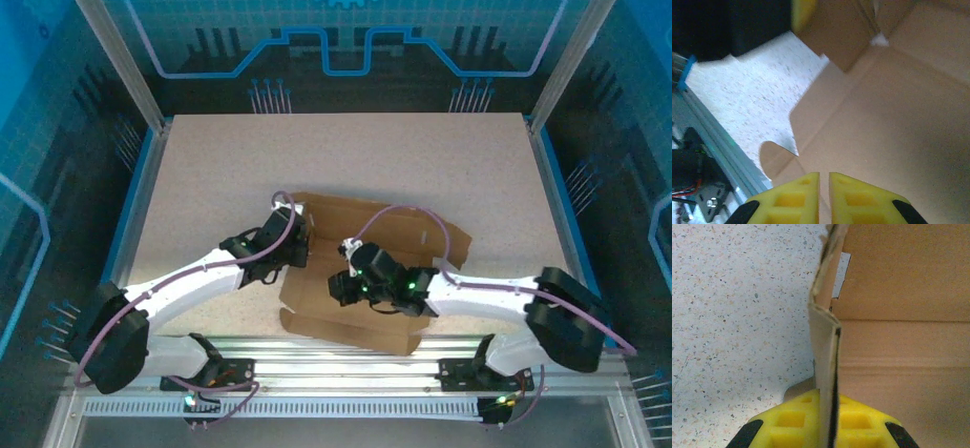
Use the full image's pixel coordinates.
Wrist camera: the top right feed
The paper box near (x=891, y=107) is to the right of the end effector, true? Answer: yes
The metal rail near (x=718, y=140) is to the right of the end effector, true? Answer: no
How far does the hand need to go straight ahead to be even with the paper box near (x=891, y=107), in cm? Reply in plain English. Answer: The axial distance from the jaws to the paper box near (x=891, y=107) is 8.9cm.
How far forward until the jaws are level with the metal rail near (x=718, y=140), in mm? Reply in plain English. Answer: The approach depth from the fingertips to the metal rail near (x=718, y=140) is about 201mm.
